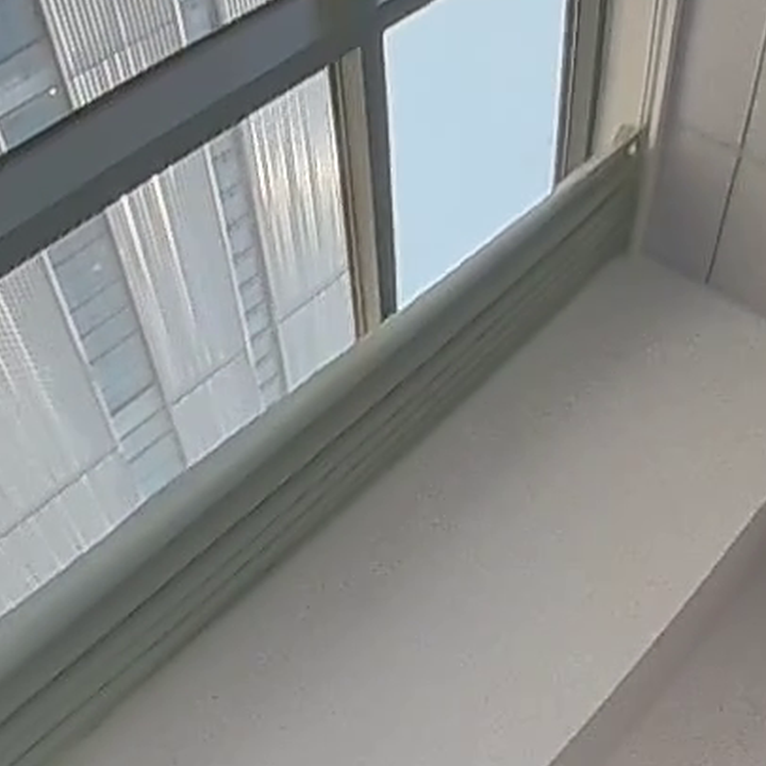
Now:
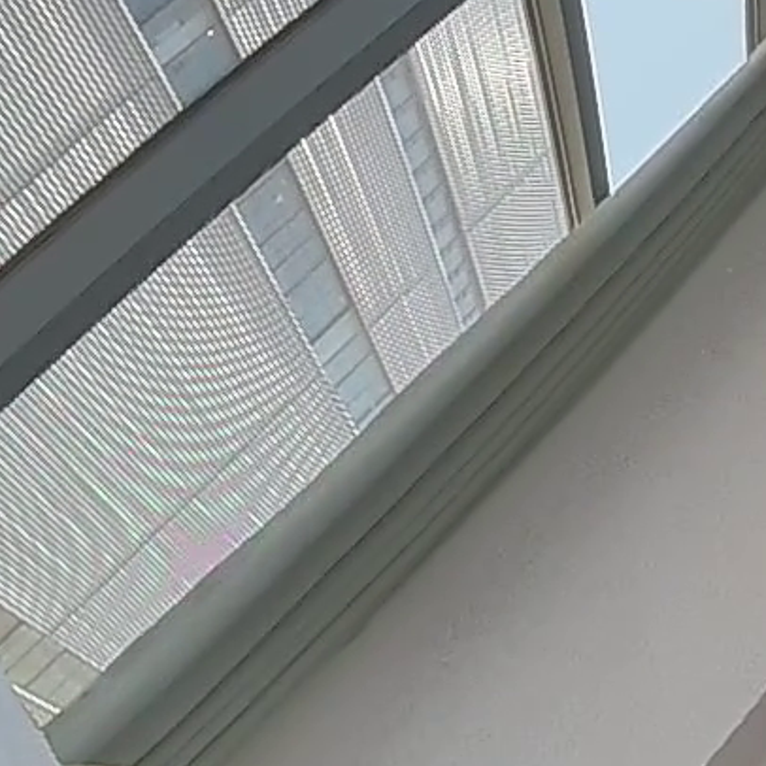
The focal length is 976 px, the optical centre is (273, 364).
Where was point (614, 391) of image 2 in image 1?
[380, 504]
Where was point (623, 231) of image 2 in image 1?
[413, 342]
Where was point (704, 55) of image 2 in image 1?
[509, 188]
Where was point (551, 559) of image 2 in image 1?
[301, 667]
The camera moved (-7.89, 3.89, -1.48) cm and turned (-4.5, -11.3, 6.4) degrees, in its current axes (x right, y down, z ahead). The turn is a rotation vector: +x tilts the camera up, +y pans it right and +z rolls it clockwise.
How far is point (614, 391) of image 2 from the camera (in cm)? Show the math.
In image 1: (380, 504)
Lens distortion: too large to triangulate
Estimated depth: about 234.0 cm
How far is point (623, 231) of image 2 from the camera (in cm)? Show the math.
In image 1: (413, 342)
Lens distortion: too large to triangulate
Estimated depth: about 213.6 cm
